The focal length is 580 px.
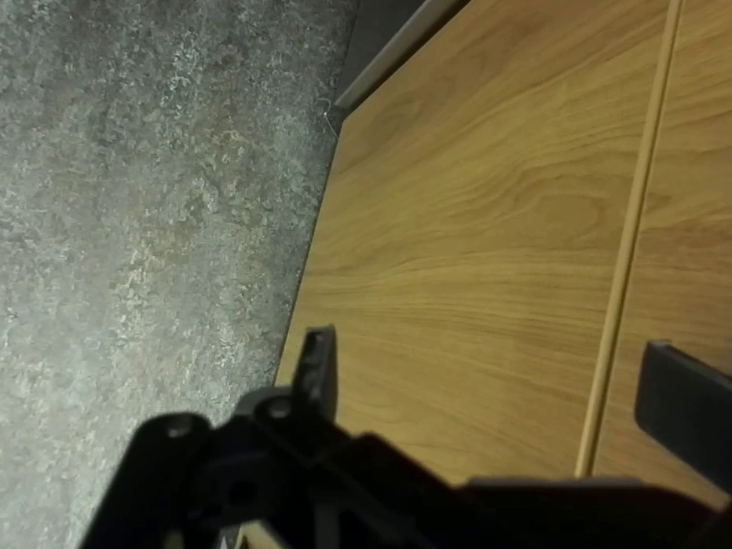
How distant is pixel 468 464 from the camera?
283mm

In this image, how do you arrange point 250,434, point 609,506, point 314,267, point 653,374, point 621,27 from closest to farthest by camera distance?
1. point 609,506
2. point 250,434
3. point 653,374
4. point 621,27
5. point 314,267

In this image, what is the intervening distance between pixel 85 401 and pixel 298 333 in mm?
321

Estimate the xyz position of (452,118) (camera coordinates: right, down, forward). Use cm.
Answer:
(6.4, -11.6, 42.7)

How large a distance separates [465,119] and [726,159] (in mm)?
229

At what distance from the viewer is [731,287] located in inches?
7.06

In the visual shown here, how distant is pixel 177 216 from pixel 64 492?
40.2 cm

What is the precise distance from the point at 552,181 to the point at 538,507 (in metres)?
0.220

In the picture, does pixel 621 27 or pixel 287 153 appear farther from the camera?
pixel 287 153

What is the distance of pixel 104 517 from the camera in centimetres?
8.8

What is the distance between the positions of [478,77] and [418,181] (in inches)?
3.68

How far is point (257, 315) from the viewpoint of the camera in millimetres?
861

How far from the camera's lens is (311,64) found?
896mm

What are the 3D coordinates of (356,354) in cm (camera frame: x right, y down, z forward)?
(-0.8, 6.8, 49.1)

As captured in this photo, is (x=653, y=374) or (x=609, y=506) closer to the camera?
(x=609, y=506)

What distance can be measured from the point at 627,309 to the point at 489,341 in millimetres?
92

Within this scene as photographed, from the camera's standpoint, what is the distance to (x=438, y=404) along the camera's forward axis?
1.081 feet

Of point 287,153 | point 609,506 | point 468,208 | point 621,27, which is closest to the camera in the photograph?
point 609,506

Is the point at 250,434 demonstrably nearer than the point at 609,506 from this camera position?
No

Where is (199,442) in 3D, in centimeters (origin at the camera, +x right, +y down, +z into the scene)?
(-3.0, 3.1, 10.6)

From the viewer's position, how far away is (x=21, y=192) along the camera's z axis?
0.767m

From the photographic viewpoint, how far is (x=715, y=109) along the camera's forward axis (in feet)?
0.673

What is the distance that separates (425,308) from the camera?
0.384 metres
